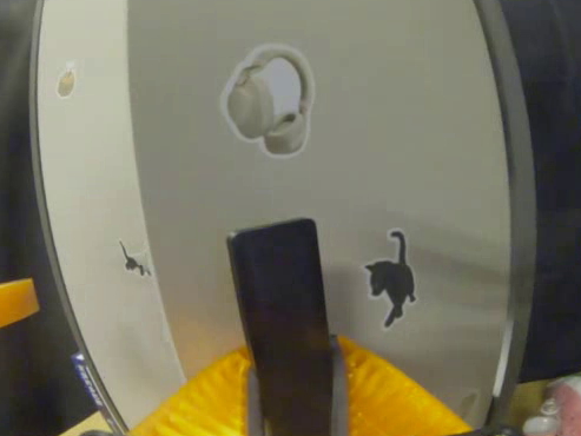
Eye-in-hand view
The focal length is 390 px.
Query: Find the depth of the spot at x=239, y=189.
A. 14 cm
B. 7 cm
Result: A
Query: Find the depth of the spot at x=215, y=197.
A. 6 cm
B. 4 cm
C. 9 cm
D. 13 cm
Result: D
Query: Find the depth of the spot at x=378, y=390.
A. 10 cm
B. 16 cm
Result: A
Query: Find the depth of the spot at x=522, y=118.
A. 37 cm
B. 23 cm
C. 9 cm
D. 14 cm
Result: B
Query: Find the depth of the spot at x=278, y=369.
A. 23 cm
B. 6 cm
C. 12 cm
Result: C
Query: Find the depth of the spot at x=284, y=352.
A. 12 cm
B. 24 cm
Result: A
